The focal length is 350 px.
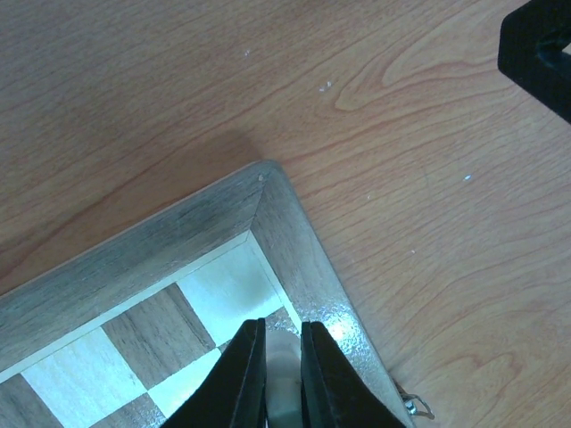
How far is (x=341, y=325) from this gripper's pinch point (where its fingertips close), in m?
0.057

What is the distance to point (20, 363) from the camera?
0.117 meters

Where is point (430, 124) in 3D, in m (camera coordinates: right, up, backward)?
(0.074, 0.045, -0.173)

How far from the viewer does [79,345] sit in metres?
0.121

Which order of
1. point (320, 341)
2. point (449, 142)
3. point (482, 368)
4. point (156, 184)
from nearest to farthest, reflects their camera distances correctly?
point (320, 341) → point (156, 184) → point (449, 142) → point (482, 368)

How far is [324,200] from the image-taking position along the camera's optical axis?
0.537ft

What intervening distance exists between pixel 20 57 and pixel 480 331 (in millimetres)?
252

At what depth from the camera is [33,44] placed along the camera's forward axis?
0.423ft

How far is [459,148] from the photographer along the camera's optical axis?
0.584 ft

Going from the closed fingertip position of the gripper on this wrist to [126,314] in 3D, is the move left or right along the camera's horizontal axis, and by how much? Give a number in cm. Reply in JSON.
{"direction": "left", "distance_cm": 5.6}

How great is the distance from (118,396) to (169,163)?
9.1 centimetres

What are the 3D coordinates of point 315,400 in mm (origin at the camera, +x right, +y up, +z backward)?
(6, -32, -61)

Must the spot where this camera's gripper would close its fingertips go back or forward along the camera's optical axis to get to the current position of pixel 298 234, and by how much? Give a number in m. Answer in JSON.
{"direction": "forward", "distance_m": 0.041}

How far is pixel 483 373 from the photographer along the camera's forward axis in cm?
19.9

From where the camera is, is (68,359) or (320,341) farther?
(68,359)

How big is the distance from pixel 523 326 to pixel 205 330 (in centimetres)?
18.5

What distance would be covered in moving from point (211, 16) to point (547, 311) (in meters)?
0.242

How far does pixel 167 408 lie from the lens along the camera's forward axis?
131mm

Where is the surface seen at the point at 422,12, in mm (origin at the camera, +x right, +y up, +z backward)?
(67, 97, -165)

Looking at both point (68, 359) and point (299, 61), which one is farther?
point (299, 61)

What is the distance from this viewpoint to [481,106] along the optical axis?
0.178m

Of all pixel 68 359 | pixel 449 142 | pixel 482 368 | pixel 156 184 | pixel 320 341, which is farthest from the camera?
pixel 482 368

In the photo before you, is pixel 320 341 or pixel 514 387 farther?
pixel 514 387

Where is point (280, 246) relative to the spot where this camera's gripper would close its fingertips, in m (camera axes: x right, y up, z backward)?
(-0.001, 0.022, -0.040)

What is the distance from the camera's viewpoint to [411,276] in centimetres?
18.0

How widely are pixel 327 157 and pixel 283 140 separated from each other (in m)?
0.022
